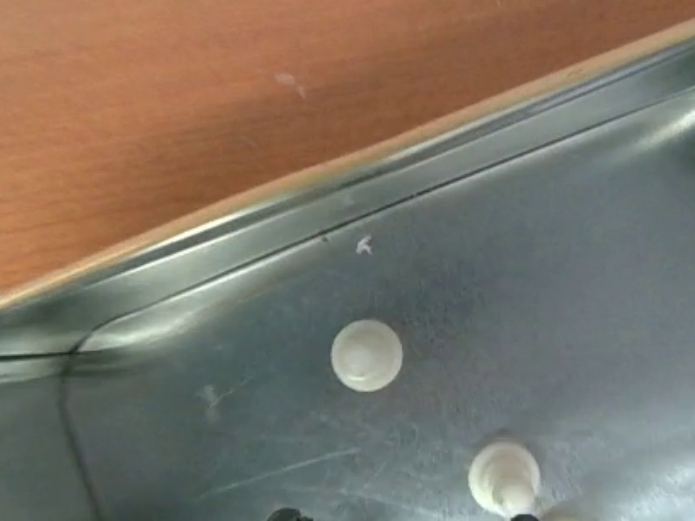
Q: is the camera less than 3.9 inches away from pixel (583, 280)
Return a boolean.
A: false
Q: What is the distance between the camera and pixel (488, 440) (inches)?
A: 5.8 inches
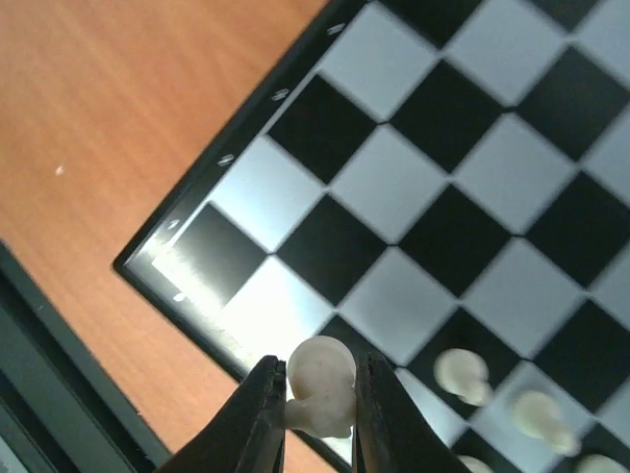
Q: is the camera less than 4 inches away from pixel (94, 185)
Return a boolean.
A: false
Q: What is the distance between the camera and pixel (623, 352) (inches)?
A: 5.6 inches
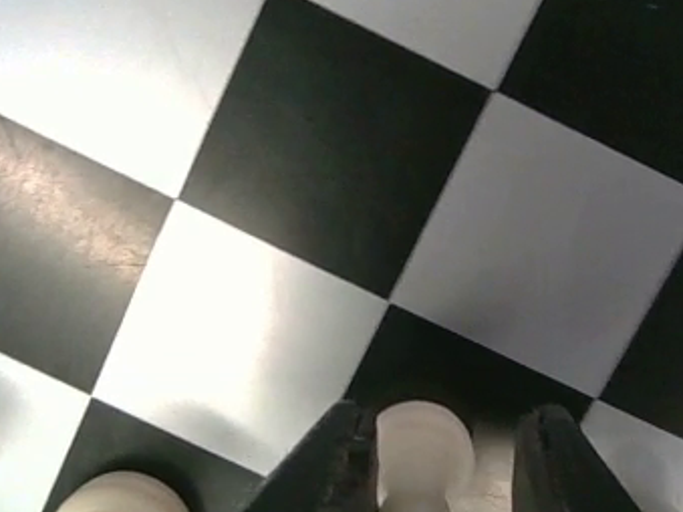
Q: is the camera less than 8 inches away from pixel (593, 325)
Return a boolean.
A: true
Q: What is the distance between the camera and pixel (87, 420) (inches)?
A: 4.7 inches
